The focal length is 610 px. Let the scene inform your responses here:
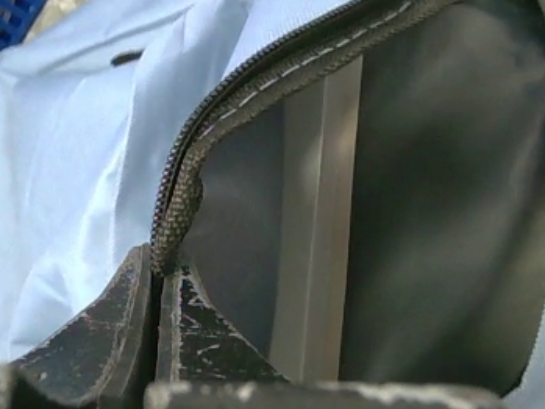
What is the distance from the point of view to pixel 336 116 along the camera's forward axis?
334 millimetres

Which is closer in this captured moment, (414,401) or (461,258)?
(414,401)

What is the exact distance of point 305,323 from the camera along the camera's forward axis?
321mm

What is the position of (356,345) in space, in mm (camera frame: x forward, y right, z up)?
(334, 44, -75)

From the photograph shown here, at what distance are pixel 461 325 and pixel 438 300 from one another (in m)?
0.016

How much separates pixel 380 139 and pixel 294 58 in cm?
20.0

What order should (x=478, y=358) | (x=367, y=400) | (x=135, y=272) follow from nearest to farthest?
(x=367, y=400) < (x=135, y=272) < (x=478, y=358)

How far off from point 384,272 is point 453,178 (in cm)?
6.0

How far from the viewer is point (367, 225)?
341 millimetres

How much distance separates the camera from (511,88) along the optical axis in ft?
1.057

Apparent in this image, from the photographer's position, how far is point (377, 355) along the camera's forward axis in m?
0.331

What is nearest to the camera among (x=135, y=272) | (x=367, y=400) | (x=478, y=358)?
(x=367, y=400)

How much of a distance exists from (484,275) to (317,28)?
0.211m

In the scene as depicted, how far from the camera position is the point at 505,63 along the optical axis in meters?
0.324

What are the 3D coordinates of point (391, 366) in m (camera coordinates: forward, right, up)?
(0.328, 0.060, -0.083)

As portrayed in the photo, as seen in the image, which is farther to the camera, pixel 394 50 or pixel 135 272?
pixel 394 50

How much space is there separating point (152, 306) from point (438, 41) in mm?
273

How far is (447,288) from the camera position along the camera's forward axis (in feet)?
1.068

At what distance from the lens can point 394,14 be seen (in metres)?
0.157

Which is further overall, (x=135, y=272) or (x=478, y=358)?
(x=478, y=358)

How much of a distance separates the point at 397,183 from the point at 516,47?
0.089 metres

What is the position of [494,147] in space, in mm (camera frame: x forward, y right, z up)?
(322, 110, 29)

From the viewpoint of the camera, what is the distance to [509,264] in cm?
31.5
